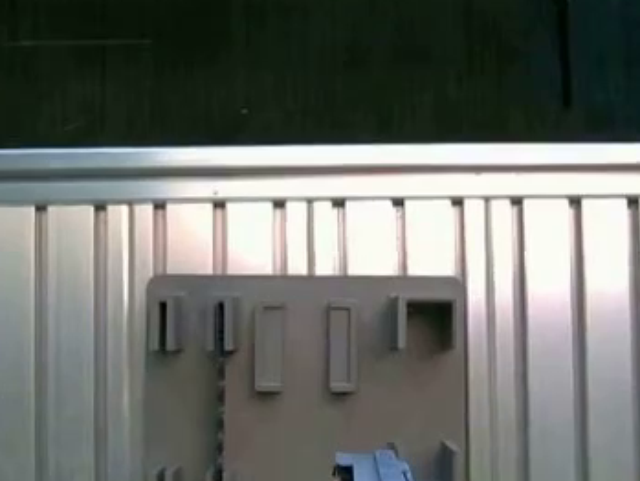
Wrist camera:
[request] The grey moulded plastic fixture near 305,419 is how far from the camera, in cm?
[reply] 45.9
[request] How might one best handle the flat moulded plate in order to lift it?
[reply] Grip a raised feature or an edge.
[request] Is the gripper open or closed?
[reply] It cannot be determined; no gripper is clearly visible.
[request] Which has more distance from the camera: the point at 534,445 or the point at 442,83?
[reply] point at 442,83
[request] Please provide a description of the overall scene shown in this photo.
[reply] A grey-brown moulded plate with raised rectangular features rests on a ribbed, silvery metallic surface. A light blue object is partly visible at the bottom of the frame. Beyond the edge of the metallic surface, the background is dark.
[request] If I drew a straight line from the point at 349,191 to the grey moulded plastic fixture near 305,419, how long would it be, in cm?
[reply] 15.2
